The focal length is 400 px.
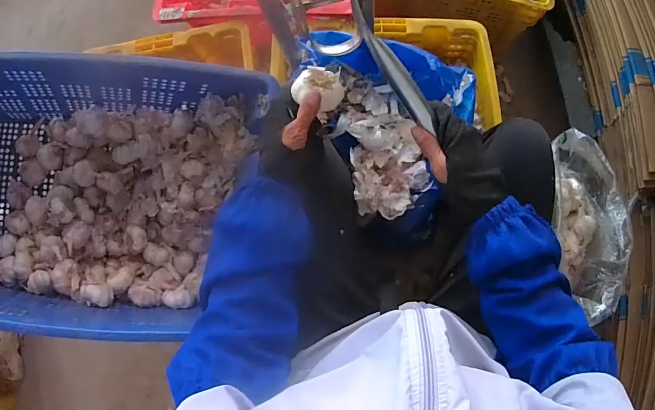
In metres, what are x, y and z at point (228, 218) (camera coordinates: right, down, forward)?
(-0.102, 0.014, 0.406)

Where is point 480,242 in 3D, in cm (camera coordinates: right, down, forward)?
(16.0, 3.8, 39.5)

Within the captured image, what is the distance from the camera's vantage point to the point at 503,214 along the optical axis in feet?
1.25

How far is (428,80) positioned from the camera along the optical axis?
0.55 meters

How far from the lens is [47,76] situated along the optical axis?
19.22 inches

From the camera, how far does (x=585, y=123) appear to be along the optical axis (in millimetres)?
750

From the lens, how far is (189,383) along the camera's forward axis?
325mm

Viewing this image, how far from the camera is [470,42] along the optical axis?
65.8 cm

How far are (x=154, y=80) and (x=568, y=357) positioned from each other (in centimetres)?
65.5

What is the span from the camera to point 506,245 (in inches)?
14.63

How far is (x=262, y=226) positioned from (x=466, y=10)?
0.68m

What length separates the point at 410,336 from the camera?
0.30 meters

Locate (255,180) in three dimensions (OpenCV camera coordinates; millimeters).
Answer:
(-75, -25, 415)

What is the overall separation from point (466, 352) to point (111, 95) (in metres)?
0.65

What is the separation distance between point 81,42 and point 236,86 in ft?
2.83

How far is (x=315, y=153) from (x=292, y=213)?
0.07m

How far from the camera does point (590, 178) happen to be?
21.53 inches
